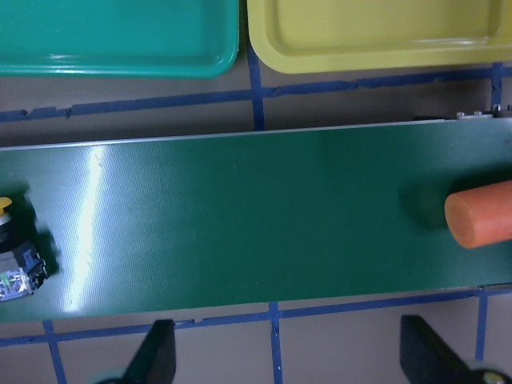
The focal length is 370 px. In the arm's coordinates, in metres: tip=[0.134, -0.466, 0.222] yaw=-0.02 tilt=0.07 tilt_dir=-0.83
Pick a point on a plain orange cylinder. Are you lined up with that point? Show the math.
Plain orange cylinder: at (478, 212)
Spot straight below the gripper: (263, 231)
Offset right in the image ~ 0.163 m
Offset up in the image ~ 0.019 m
Image right, in the arm's axes = (cos(yaw), sin(yaw)) = (cos(-0.02), sin(-0.02)) = (1.000, -0.020)
Image up, in the arm's axes = (-sin(yaw), cos(yaw)) = (0.020, 1.000)
Move = offset right * image right + offset up * image up = 0.163 * (1.000, -0.020) + 0.019 * (0.020, 1.000) = (0.163, 0.016) m
Goal = tip + move = (0.134, -0.466) + (0.163, 0.016) = (0.297, -0.450) m
Distance to move = sqrt(0.163**2 + 0.016**2) = 0.164 m
Lined up (within 0.02 m)? 0.164 >= 0.02, so no
